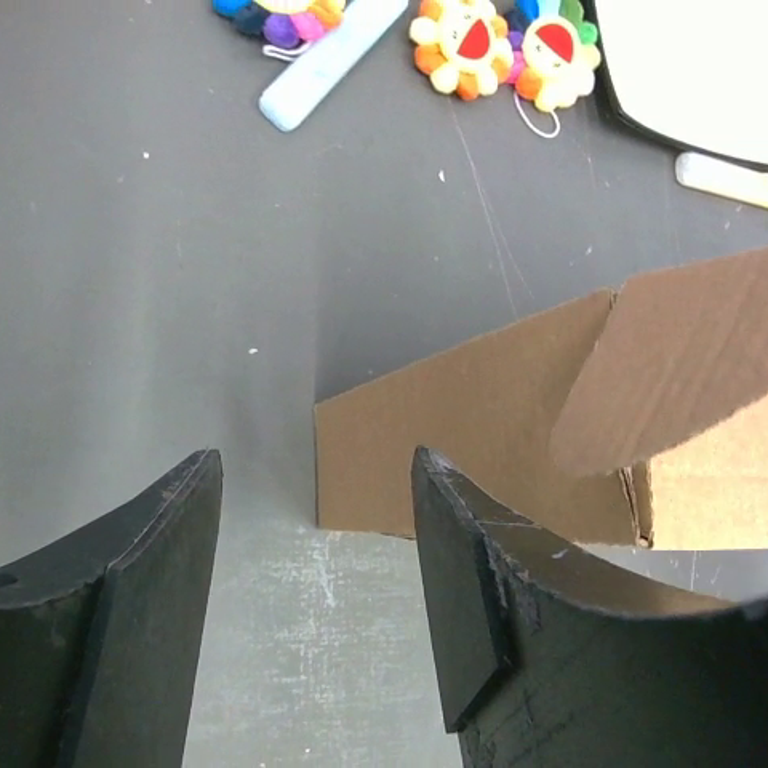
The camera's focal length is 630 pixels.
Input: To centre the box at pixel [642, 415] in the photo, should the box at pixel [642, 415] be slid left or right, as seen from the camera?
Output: left
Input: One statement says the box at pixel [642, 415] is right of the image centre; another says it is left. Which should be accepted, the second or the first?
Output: the first
